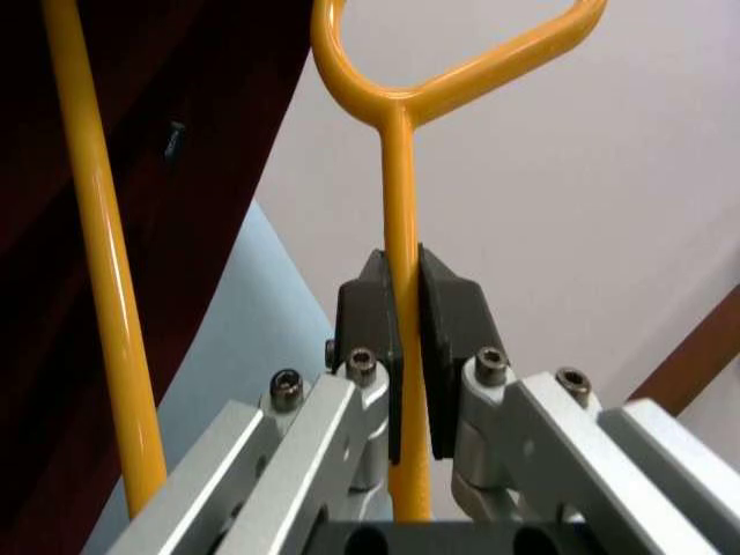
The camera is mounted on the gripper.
Determine whether point (623, 346) is positioned farther from the camera than point (248, 306). Yes.
Judging from the image, how far is point (592, 327) from point (359, 87)? Answer in a sentence. The estimated distance from point (359, 87) to point (592, 327) is 70.1 cm.
Measure the straight-line distance from point (361, 44) to point (439, 35). Answer in a sentence. The distance separating point (361, 44) and point (439, 35) is roughly 13.3 cm.
Say the depth of point (480, 22). Answer in a sentence. The distance between the lens and point (480, 22) is 63.0 cm.
How far apart are point (480, 22) and point (623, 346) in real space, point to point? Answer in a sentence. A string stretched from point (480, 22) to point (623, 346) would measure 51.0 cm.
how much farther is point (592, 327) compared to point (359, 87)
Answer in a sentence. Seen from the camera, point (592, 327) lies further off than point (359, 87) by about 54.8 cm.
Quick one: depth of point (439, 35)? Answer in a sentence. The picture puts point (439, 35) at a depth of 62.9 cm.
What's the depth of point (361, 44) in this frame? Answer in a sentence. Point (361, 44) lies at roughly 63.0 cm from the camera.
